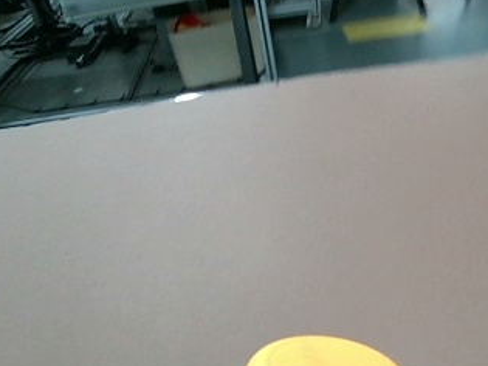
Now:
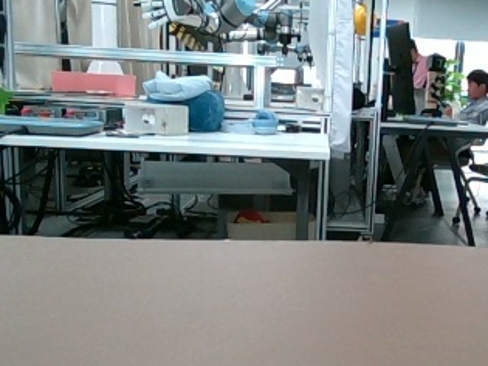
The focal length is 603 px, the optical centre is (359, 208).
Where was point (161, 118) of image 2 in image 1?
out of view
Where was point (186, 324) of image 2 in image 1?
[127, 206]
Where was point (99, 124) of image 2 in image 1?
out of view
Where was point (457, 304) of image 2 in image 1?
[347, 142]
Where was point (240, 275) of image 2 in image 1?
[166, 145]
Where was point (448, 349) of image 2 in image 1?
[333, 190]
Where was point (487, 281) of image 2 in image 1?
[376, 110]
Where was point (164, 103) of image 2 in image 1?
out of view
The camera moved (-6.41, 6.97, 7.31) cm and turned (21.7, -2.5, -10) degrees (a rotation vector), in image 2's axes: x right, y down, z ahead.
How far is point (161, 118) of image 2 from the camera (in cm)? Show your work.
Match in image 1: out of view, so can't triangulate
Depth by eye ~ 186.7 cm
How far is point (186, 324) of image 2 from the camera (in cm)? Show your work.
Match in image 1: (127, 206)
Lens distortion: small
Without the rotation = (127, 206) rotated by (-21.7, 2.5, 10) degrees = (127, 401)
Parallax in y = 401 - 324 = 77 px
Pixels from centre = 401 - 208 = 193 px
Depth = (focal length * move down - pixels from centre * move ahead) / parallax = (603 * 6.97 - 193 * 7.31) / 77 = (4202.91 - 1410.83) / 77 = 2792.08 / 77 = 36.3 cm
